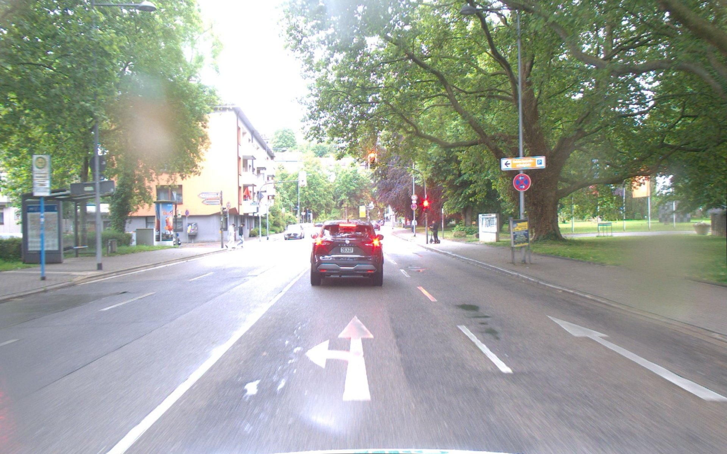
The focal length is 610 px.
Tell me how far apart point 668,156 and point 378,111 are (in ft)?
52.3

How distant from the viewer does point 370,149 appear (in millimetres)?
40098

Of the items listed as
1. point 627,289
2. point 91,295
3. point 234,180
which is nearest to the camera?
point 627,289

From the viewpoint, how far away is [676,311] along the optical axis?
10341 millimetres

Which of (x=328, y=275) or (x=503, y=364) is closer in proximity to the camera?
(x=503, y=364)

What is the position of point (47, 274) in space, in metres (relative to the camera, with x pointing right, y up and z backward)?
(-10.09, -1.54, -19.17)

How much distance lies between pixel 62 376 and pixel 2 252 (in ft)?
74.3

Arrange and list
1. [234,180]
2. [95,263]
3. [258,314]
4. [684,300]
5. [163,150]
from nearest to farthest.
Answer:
[258,314] → [684,300] → [95,263] → [163,150] → [234,180]

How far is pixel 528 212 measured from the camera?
32.6 m

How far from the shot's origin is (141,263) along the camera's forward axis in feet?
82.1

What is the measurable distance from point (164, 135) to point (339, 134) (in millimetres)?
9491

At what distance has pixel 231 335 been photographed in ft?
28.1

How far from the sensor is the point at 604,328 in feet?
29.7

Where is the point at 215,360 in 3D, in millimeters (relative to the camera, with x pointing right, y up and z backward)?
(-1744, -1483, -6936)

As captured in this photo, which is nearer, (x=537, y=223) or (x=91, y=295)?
(x=91, y=295)

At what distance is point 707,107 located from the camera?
24955 millimetres

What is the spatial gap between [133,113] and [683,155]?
2586 cm

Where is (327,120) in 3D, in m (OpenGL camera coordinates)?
(-2.65, 6.15, -38.36)

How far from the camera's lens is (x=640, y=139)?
30536mm

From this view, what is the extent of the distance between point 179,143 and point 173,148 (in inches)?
125

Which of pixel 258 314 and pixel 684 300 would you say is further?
pixel 684 300

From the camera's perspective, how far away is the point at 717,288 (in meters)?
12.7

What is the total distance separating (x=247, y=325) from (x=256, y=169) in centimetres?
6664
